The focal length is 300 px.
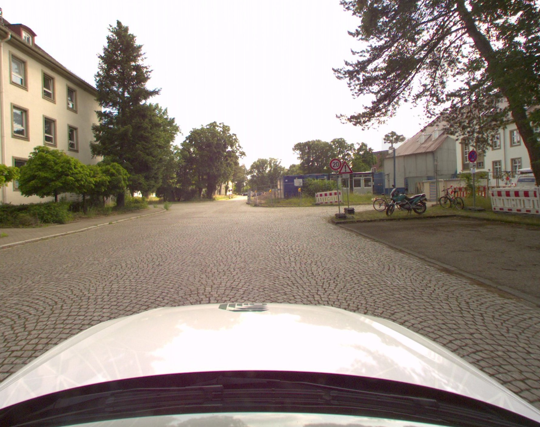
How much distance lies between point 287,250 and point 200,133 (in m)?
54.8

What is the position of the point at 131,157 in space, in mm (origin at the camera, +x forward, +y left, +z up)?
(24420, 12189, 4793)

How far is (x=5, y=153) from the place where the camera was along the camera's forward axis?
16.7 meters

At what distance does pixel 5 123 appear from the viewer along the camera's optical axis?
16.8m

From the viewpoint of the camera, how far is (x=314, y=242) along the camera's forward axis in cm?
902

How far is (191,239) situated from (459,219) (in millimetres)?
10883

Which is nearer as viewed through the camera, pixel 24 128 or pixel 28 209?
pixel 28 209

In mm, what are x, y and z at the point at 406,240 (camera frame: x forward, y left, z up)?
(9178, -3916, -736)

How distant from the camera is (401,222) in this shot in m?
13.3

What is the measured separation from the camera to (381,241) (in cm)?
931

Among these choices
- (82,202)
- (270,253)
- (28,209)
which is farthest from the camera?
(82,202)

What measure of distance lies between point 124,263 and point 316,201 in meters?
20.6

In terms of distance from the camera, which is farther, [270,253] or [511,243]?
[511,243]

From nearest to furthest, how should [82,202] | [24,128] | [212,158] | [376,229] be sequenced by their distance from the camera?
[376,229]
[24,128]
[82,202]
[212,158]

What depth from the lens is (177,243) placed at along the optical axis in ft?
28.8

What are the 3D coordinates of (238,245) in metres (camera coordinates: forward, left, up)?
(8.37, 0.94, -0.88)

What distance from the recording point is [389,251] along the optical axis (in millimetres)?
7893

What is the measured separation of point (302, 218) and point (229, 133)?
164 feet

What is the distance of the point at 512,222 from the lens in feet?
37.8

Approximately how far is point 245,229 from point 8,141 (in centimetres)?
1733

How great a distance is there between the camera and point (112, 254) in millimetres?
7205

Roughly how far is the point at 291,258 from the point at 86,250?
225 inches

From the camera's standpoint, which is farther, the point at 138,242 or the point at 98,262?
the point at 138,242
